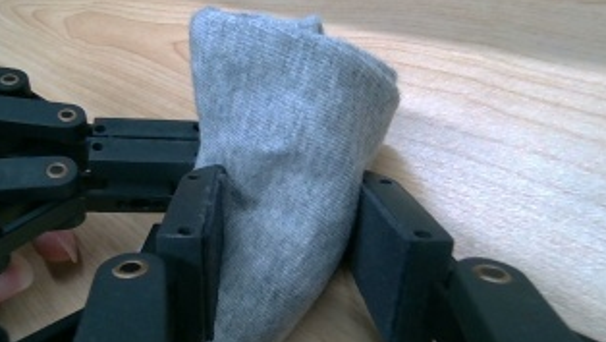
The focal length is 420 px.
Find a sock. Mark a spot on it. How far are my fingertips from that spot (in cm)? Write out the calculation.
Where the fingertips would meet: at (282, 221), depth ≈ 11.2 cm
Sock: at (286, 103), depth ≈ 8.4 cm
Forward = object depth − fingertip depth = 8.4 − 11.2 = -2.8 cm
Right of the fingertips ≈ -0.1 cm
Down from the fingertips ≈ -2.6 cm
Straight-line distance = √(forward² + right² + down²) = √((-2.8)² + (-0.1)² + (-2.6)²) = 3.8 cm
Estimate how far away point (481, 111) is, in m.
0.111
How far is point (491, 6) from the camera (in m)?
0.126
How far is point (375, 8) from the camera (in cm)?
14.8
